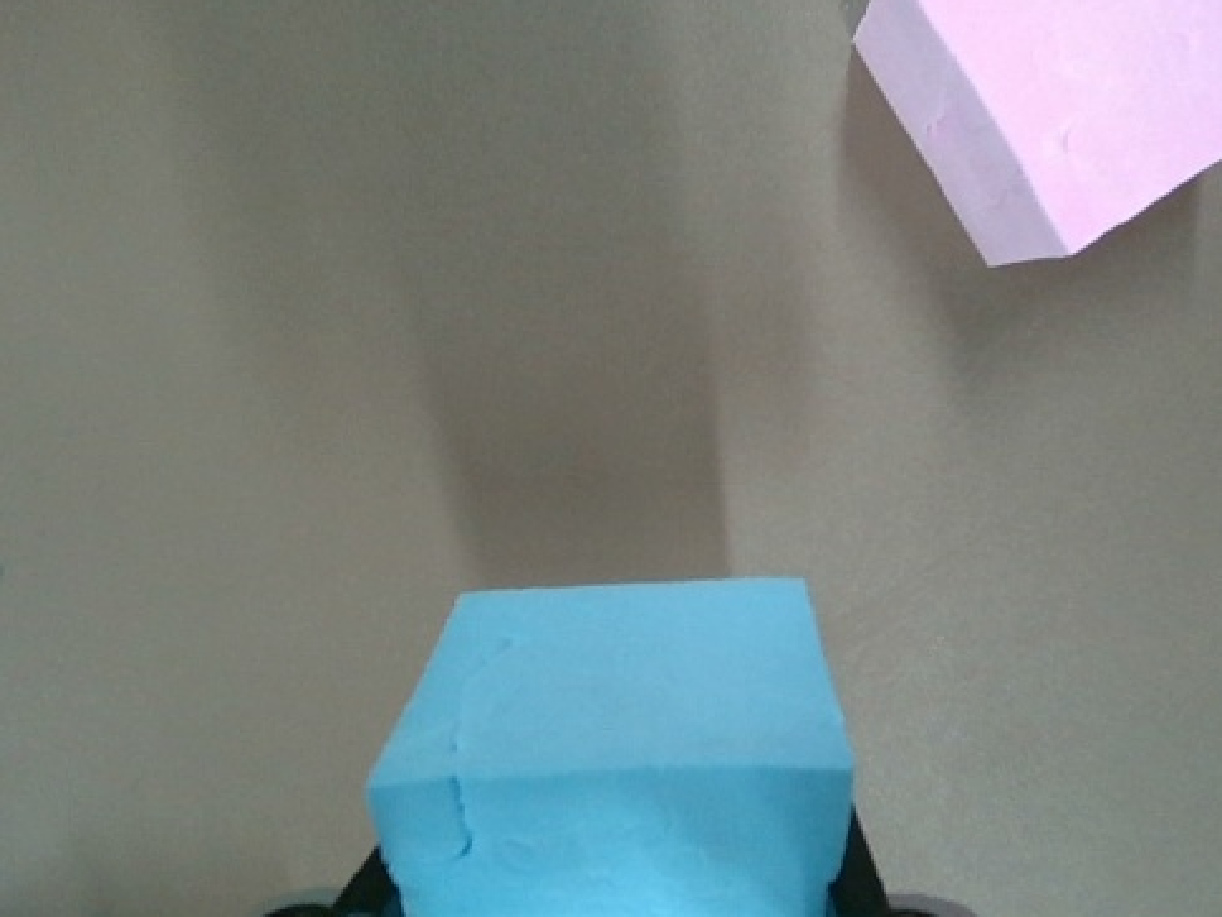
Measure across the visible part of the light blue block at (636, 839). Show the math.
Physical span: about 5.6 cm
Opposite edges: (382, 839), (844, 839)
Span in pixels = 844 - 382 = 462 px
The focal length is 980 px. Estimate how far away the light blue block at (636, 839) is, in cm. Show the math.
Depth = focal length * physical span / span in pixels = 980 * 5.6 / 462 = 11.9 cm
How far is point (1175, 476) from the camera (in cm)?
24.4
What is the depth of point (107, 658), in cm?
26.8
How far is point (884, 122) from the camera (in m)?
0.231
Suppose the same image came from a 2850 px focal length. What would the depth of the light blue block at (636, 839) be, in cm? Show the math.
Depth = focal length * physical span / span in pixels = 2850 * 5.6 / 462 = 34.5 cm
